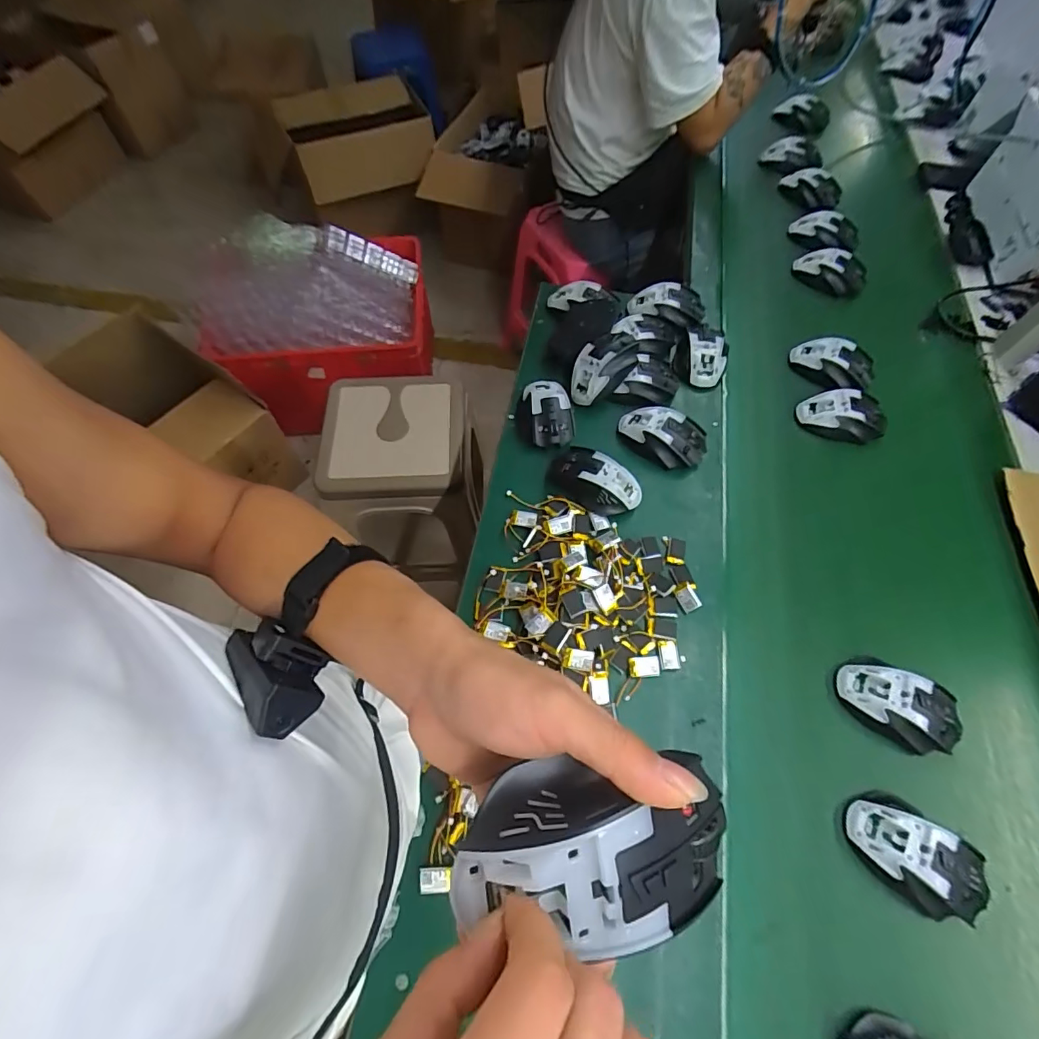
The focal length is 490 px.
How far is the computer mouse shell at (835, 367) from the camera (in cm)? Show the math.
Opposite edges: (787, 359), (872, 365)
Actual span ≈ 12.7 cm
Apparent span = √((872 - 787)² + (365 - 359)²) = 85 px
Distance = focal length × actual span / apparent span = 490 × 12.7 / 85 = 73.2 cm
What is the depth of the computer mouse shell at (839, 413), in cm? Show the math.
Opposite edges: (794, 408), (886, 424)
Actual span ≈ 12.9 cm
Apparent span = √((886 - 794)² + (424 - 408)²) = 93 px
Distance = focal length × actual span / apparent span = 490 × 12.9 / 93 = 68.0 cm
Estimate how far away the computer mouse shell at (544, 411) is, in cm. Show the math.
Opposite edges: (544, 380), (544, 449)
Actual span ≈ 9.5 cm
Apparent span = 449 - 380 = 69 px
Distance = focal length × actual span / apparent span = 490 × 9.5 / 69 = 67.5 cm
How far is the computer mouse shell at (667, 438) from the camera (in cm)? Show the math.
Opposite edges: (622, 416), (701, 462)
Actual span ≈ 12.2 cm
Apparent span = √((701 - 622)² + (462 - 416)²) = 91 px
Distance = focal length × actual span / apparent span = 490 × 12.2 / 91 = 65.7 cm
